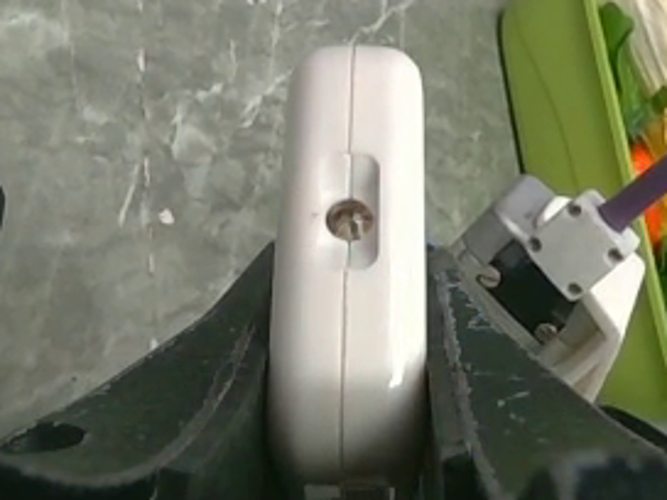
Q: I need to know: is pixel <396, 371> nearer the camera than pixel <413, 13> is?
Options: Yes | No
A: Yes
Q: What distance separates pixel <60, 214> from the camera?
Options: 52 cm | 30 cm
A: 30 cm
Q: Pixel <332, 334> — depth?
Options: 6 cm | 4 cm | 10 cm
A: 10 cm
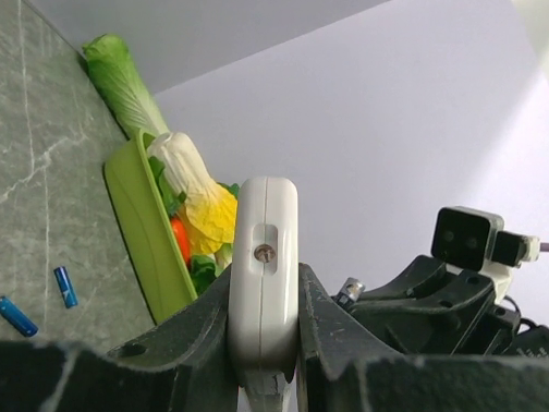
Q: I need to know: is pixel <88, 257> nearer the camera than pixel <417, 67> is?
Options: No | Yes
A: Yes
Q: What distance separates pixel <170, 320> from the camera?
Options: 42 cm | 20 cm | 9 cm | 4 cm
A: 9 cm
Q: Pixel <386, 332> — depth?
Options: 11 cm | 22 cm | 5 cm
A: 22 cm
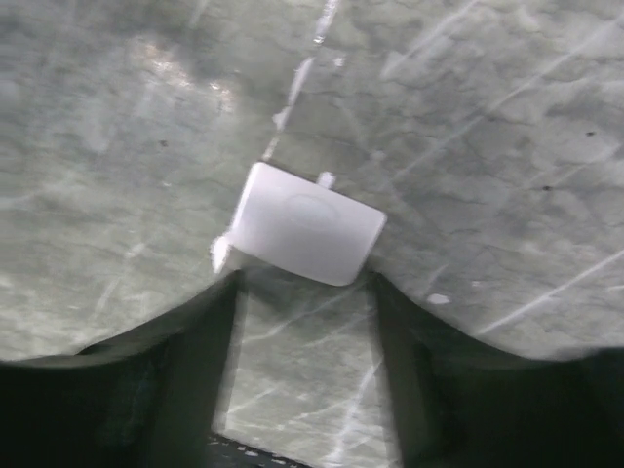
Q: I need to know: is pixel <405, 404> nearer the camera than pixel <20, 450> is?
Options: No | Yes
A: No
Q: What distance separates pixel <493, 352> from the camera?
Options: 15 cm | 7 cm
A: 7 cm
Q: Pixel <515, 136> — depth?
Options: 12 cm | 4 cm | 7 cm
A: 12 cm
